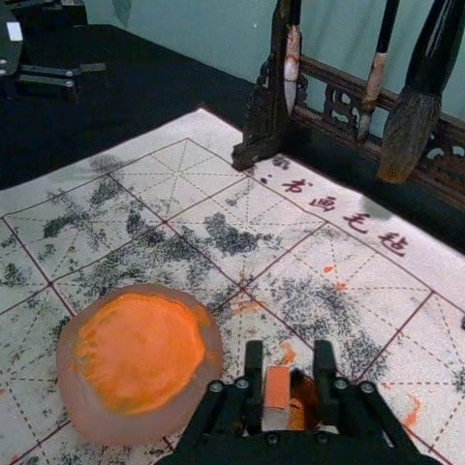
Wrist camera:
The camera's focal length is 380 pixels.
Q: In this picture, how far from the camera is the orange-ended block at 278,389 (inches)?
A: 5.5 in.
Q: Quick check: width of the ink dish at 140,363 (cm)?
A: 9.4 cm.
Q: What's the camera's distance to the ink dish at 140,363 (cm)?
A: 21.7 cm.
